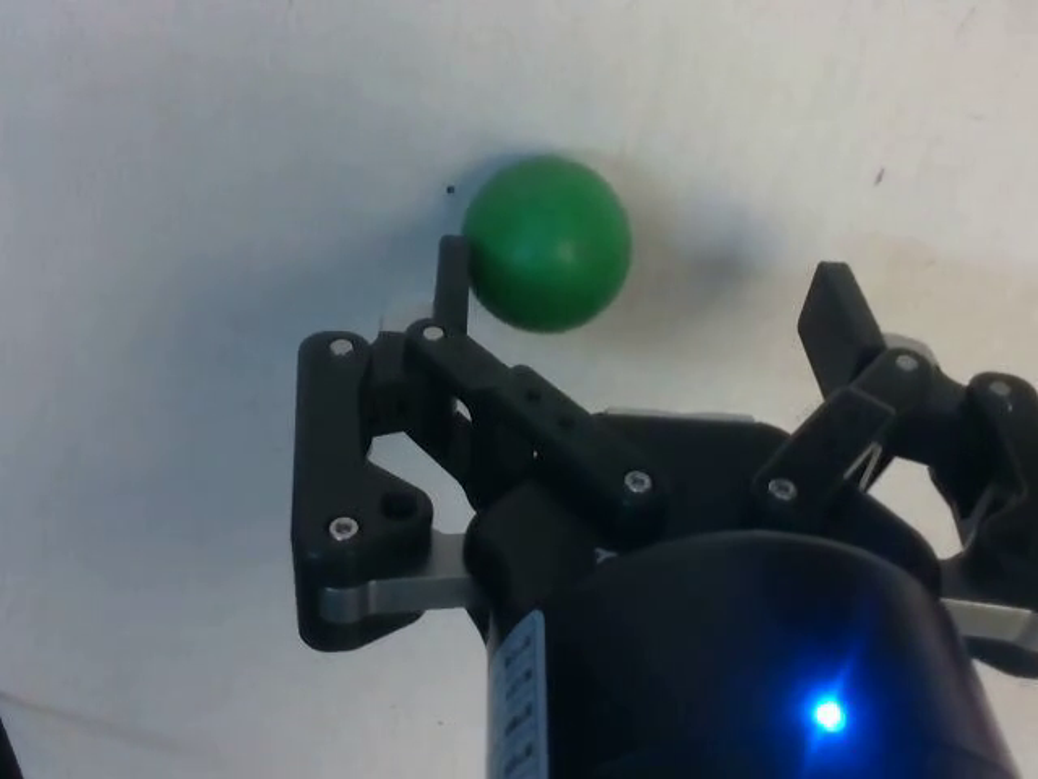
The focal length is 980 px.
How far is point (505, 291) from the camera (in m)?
0.24
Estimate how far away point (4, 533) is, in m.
0.37
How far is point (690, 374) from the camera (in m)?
0.31
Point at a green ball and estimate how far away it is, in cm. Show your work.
Position in the image: (549, 242)
Opposite edges: (532, 156), (565, 330)
Size in pixels = √((565 - 532)² + (330 - 156)²) = 177 px
Actual size ≈ 4.3 cm
Distance from the camera = focal length × actual size / size in pixels = 980 × 4.3 / 177 = 23.8 cm
